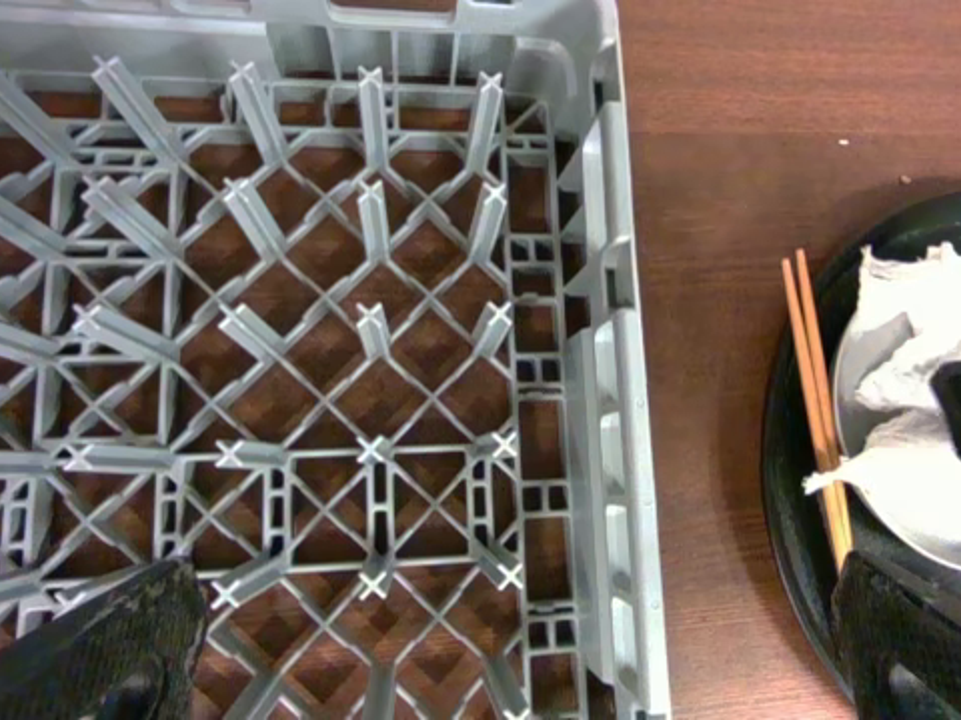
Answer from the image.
[request] Which way, and how far, should the hand shift sideways to be centered on the grey dishwasher rack @ (595, 381)?
[reply] right 3.3cm
[request] would 30cm of forward travel leave the gripper short of the grey dishwasher rack @ (595, 381)
Reply YES or NO.
[reply] NO
[request] Looking at the image, how far left or right of the fingertips is the chopsticks @ (813, 401)?
[reply] right 16.1cm
[request] 9.7cm forward along the gripper axis — would that still leave it short of the chopsticks @ (813, 401)? Reply YES or NO.
[reply] YES
